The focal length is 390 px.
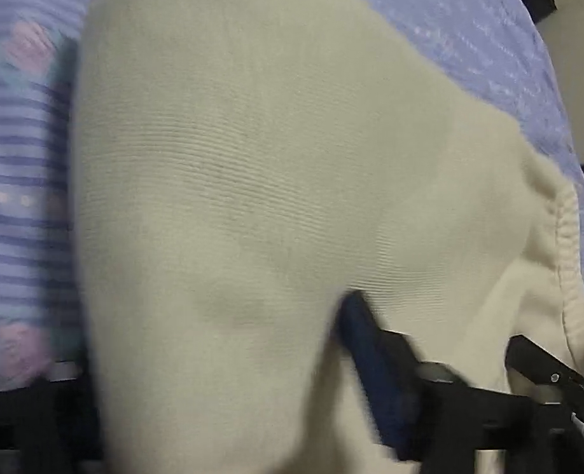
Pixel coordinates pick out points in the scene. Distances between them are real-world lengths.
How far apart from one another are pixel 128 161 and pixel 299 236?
0.044m

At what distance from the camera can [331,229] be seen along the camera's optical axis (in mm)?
103

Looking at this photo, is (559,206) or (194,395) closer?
(194,395)

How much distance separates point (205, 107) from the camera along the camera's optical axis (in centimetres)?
7.8

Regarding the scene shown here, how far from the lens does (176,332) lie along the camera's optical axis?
0.240 ft

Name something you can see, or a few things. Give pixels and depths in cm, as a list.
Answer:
- cream pants (254, 174): 8.5 cm

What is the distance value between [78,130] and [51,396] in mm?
60

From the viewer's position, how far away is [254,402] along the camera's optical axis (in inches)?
3.34

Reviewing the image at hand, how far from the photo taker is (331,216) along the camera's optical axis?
0.102 meters

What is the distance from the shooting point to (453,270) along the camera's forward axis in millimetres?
151

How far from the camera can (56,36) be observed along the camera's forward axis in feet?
0.326

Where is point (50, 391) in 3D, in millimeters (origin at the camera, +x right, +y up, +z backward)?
(-50, -35, -67)

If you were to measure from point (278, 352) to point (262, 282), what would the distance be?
0.019m

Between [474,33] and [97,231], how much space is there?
0.388 m

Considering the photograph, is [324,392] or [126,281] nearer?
[126,281]

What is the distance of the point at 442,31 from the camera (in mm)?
265

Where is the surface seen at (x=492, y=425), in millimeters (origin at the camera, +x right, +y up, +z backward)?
(44, -41, -69)

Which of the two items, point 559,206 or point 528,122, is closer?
point 559,206
